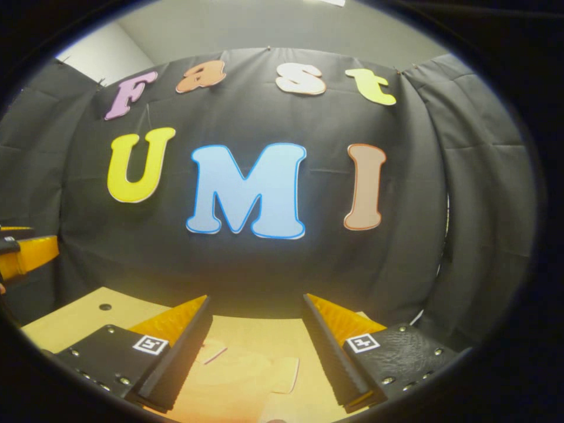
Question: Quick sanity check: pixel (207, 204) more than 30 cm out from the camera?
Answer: Yes.

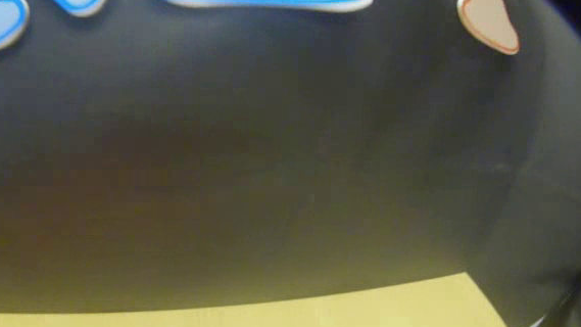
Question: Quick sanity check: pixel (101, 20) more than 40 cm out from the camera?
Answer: No.

